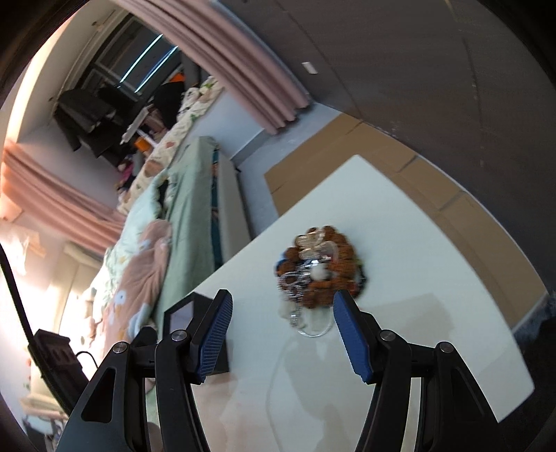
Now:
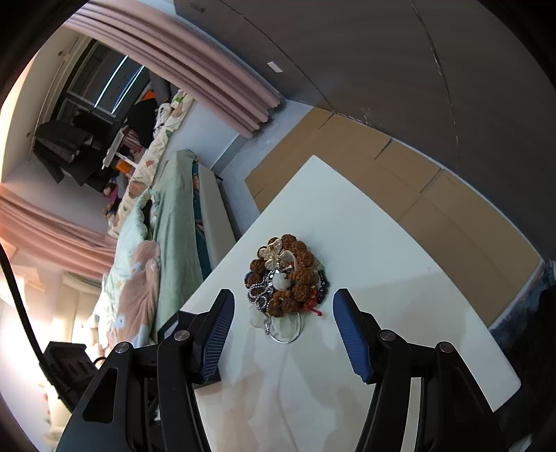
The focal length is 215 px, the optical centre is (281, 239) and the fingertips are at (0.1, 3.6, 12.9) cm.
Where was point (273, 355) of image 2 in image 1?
[297, 349]
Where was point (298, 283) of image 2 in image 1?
[337, 275]
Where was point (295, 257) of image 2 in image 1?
[338, 248]
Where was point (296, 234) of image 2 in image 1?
[334, 227]
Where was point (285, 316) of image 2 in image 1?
[318, 308]
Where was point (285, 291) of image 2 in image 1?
[322, 282]
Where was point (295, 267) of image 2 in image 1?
[335, 259]
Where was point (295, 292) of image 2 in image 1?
[334, 283]
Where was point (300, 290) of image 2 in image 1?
[339, 282]
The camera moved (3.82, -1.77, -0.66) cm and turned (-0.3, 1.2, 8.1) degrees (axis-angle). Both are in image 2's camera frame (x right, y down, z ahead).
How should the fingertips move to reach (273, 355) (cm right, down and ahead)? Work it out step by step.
In image 1: (297, 349)
Lens distortion: too large to triangulate
Depth by eye ≈ 22.1 cm
Right of the camera ≈ -0.9 cm
Down from the camera ≈ 13.3 cm
Offset = (right, down, depth) - fingertips = (-0.9, 13.3, 22.1) - (0.1, 3.6, 12.9) = (-1.0, 9.7, 9.2) cm
Between the fingers? no
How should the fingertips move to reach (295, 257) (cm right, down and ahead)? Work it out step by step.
In image 1: (338, 248)
Lens distortion: small
With the camera's turn undone = (338, 248) rotated by (0.3, -1.2, -8.1) degrees = (334, 239)
Shift in x = 334 - 295 = 39 px
Pixels from centre = 334 - 281 = 53 px
Depth = (focal length × move right - pixels from centre × move ahead) / shift = (215 × 3.82 - 53 × (-0.66)) / 39 = (821.3 - (-34.98)) / 39 = 856.28 / 39 = 22.0 cm
Right of the camera = (x - centre x) × depth / focal length = (295 - 281) × 22.0 / 215 = 1.4 cm
Down from the camera = (y - centre y) × depth / focal length = (257 - 239) × 22.0 / 215 = 1.8 cm
Offset = (right, down, depth) - fingertips = (1.4, 1.8, 22.0) - (0.1, 3.6, 12.9) = (1.3, -1.8, 9.1) cm
Between the fingers? no
